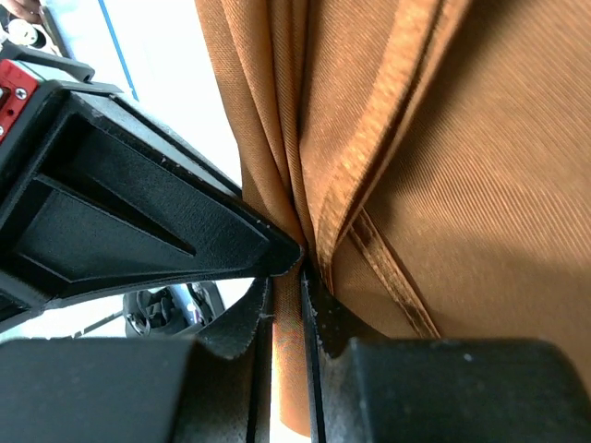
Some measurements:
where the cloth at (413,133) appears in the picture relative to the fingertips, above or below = above
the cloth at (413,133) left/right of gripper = right
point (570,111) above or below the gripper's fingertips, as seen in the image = above
